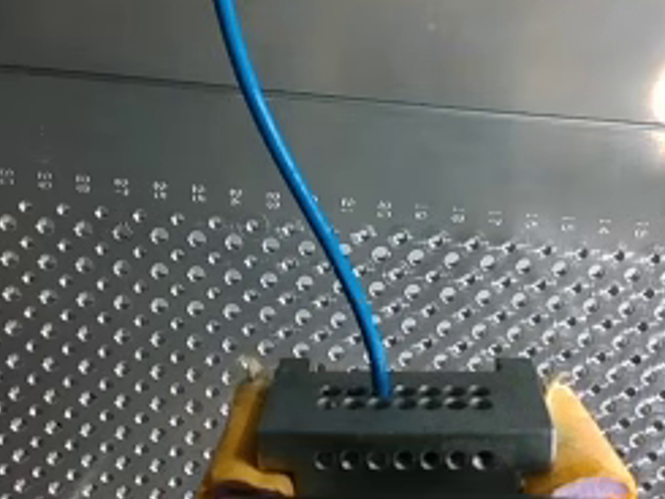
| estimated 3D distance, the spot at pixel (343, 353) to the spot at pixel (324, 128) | 0.13 m |
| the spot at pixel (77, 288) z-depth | 0.46 m |
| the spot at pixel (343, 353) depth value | 0.46 m |
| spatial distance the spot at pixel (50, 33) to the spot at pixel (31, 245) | 0.11 m |
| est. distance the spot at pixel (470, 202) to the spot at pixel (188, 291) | 0.16 m |
